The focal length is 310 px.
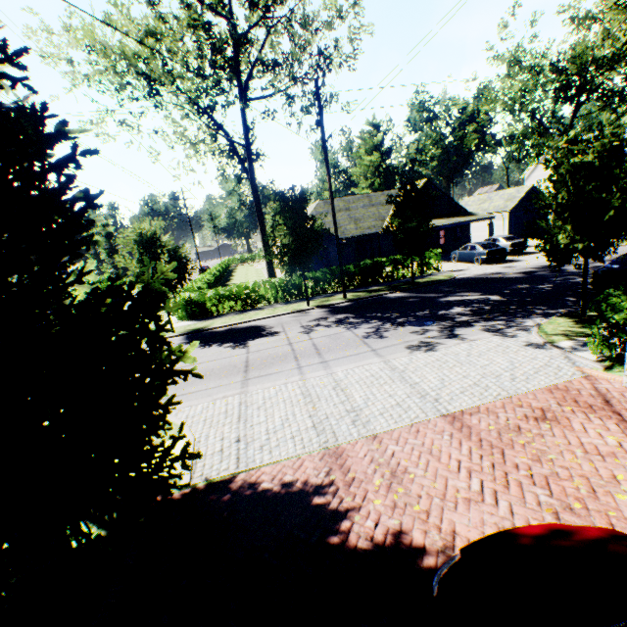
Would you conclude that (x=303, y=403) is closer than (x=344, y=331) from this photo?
Yes

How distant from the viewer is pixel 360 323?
1448 cm

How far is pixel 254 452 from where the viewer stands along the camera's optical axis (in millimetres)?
6758

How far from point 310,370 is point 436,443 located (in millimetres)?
5018

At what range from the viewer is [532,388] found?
24.4 feet

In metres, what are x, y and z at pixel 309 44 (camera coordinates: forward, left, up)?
(19.17, 0.27, 16.45)

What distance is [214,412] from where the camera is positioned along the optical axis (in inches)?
338

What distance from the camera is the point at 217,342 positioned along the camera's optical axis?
49.8ft

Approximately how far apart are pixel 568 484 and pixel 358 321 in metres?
10.7

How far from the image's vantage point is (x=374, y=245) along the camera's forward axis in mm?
32719

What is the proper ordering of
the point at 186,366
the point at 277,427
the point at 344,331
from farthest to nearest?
the point at 344,331 → the point at 186,366 → the point at 277,427

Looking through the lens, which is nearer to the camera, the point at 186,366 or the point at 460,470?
the point at 460,470

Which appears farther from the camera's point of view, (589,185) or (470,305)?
(470,305)

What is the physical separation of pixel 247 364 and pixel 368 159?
62.0 meters

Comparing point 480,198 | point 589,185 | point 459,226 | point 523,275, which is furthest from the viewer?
point 480,198

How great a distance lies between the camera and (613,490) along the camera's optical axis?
13.6 ft

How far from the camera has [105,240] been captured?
7394 centimetres

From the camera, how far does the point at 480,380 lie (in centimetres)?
809

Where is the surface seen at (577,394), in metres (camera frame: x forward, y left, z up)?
(6.80, -5.72, -1.75)

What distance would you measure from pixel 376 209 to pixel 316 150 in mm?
50694

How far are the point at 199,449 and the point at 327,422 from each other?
9.78ft

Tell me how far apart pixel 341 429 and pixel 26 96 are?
7737 millimetres

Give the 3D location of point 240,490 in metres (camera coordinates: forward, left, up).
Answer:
(5.67, 1.32, -3.20)
